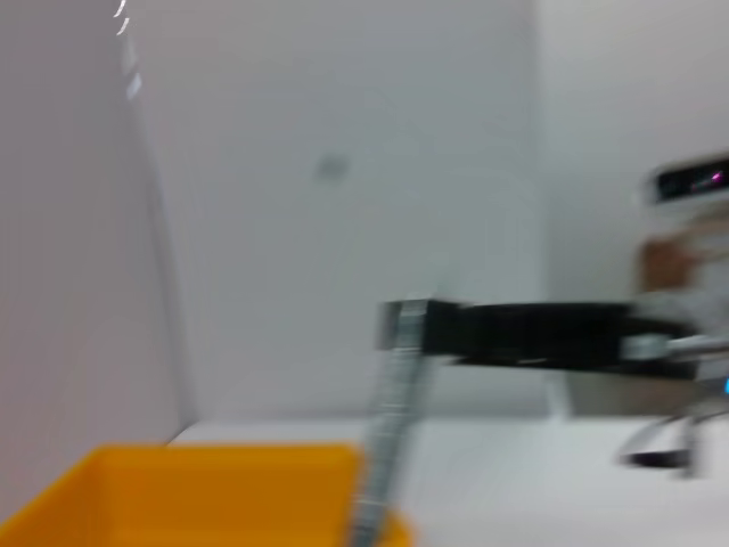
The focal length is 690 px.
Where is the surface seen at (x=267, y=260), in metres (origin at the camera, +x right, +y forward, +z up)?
(-0.095, 0.735, 0.017)

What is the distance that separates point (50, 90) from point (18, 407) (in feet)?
0.857

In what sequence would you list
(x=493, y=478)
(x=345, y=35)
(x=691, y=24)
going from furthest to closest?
(x=691, y=24) → (x=345, y=35) → (x=493, y=478)

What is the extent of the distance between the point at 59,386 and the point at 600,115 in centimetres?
204.4

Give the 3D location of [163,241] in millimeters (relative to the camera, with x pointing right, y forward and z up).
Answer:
(-203, 731, 38)

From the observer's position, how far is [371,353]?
0.740 meters

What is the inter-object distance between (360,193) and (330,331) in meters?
0.154

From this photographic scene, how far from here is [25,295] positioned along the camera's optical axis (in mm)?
550

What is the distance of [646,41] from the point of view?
214.7 cm

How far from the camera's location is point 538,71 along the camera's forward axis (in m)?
0.625

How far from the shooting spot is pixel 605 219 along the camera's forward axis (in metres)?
2.334

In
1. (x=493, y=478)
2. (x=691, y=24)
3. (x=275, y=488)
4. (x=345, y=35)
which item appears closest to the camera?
(x=275, y=488)

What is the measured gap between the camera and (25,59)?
562 mm

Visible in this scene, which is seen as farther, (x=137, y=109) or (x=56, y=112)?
(x=137, y=109)

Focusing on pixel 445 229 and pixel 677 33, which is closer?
pixel 445 229

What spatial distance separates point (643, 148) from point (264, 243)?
185.5cm

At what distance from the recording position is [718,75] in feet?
7.005

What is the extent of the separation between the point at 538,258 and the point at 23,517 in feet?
1.586

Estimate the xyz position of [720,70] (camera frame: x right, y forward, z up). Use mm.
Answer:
(1105, 2129, 629)

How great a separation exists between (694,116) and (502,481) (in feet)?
6.490

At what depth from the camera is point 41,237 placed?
0.569 meters

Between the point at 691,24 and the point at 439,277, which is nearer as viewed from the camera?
the point at 439,277

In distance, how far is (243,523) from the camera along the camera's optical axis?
0.458 metres
